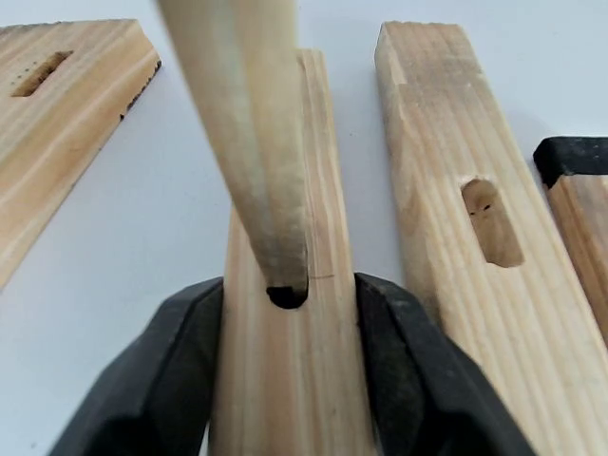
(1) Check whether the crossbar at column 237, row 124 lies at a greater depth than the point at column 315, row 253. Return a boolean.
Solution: false
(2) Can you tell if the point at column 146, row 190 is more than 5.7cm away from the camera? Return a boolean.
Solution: true
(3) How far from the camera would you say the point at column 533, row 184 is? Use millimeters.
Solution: 107mm
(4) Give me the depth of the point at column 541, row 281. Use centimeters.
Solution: 8.9cm
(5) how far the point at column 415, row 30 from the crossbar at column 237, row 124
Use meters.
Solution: 0.162m
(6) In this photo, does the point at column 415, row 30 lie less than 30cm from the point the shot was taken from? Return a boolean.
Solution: true
